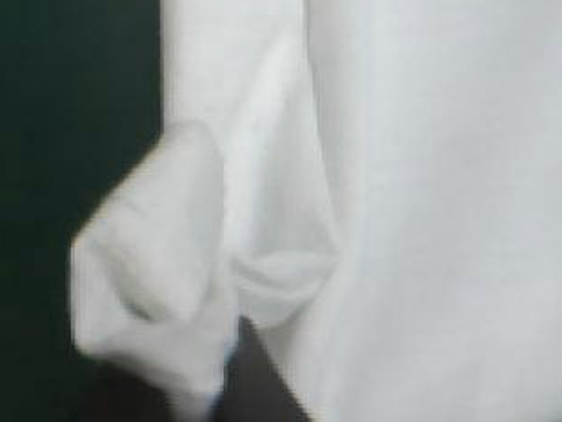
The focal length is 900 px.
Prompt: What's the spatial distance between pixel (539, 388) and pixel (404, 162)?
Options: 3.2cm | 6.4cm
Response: 6.4cm

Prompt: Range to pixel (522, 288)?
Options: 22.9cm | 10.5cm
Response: 22.9cm

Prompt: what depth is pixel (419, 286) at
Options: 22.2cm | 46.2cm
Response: 22.2cm

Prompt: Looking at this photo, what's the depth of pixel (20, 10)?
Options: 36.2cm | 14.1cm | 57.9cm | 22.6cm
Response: 22.6cm

